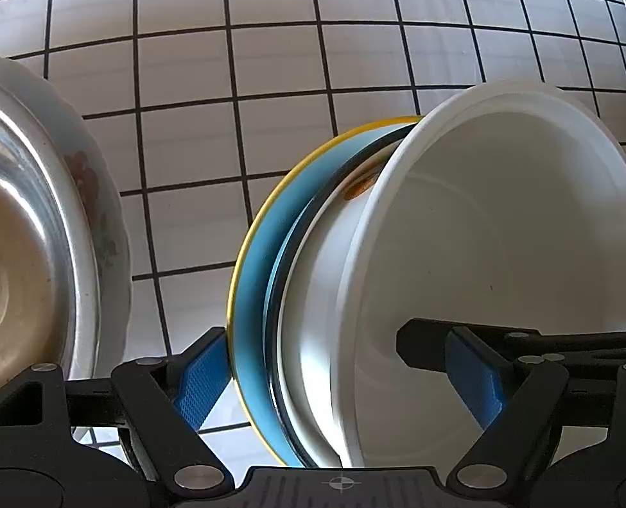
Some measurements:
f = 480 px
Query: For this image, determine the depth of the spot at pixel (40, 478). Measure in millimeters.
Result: 58 millimeters
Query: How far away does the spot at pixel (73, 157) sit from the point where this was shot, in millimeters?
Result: 159 millimeters
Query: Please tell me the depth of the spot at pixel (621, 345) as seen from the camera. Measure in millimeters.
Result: 125 millimeters
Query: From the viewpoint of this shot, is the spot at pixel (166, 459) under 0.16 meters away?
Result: Yes
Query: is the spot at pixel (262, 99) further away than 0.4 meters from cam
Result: No
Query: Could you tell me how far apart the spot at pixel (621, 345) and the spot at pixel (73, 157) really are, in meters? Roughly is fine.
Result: 0.19 meters
